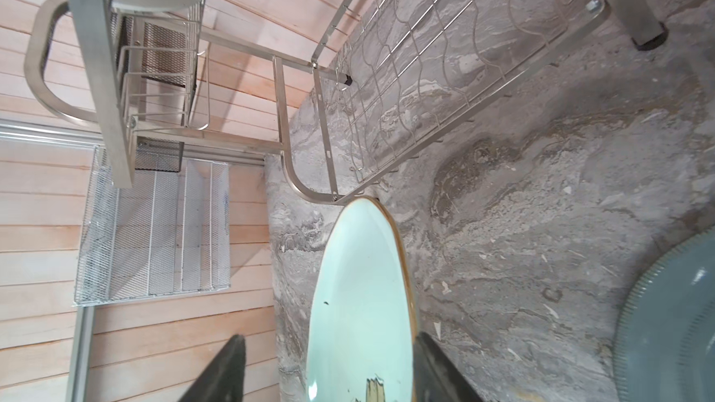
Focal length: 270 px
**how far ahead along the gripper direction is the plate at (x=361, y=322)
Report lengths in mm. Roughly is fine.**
Approx. 74 mm.

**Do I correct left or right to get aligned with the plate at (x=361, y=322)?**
Right.

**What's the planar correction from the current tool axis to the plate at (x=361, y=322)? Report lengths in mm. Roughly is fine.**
20 mm to the right, then 76 mm down.

